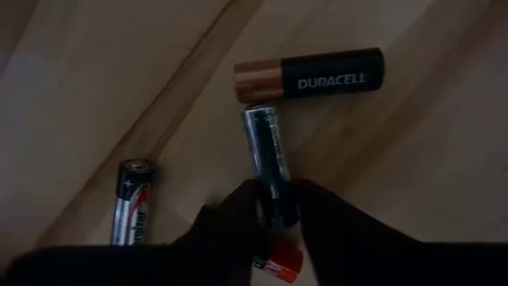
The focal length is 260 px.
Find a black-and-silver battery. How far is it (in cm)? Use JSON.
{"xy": [131, 210], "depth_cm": 10.3}
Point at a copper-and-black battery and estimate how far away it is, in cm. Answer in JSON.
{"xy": [309, 75], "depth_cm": 8.1}
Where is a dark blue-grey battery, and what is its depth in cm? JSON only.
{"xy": [269, 162], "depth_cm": 8.8}
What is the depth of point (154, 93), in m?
0.099
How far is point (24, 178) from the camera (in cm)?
11.7
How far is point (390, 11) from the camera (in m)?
0.083
